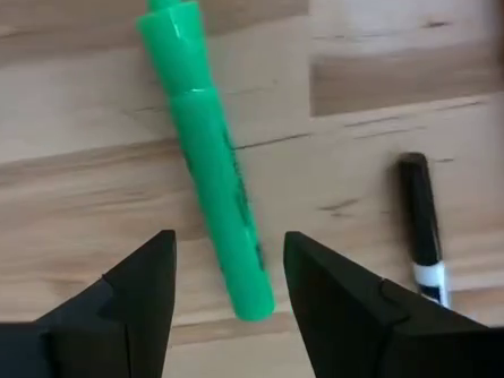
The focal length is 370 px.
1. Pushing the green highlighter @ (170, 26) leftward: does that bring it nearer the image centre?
No
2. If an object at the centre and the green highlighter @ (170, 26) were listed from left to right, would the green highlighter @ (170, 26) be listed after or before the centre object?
Before
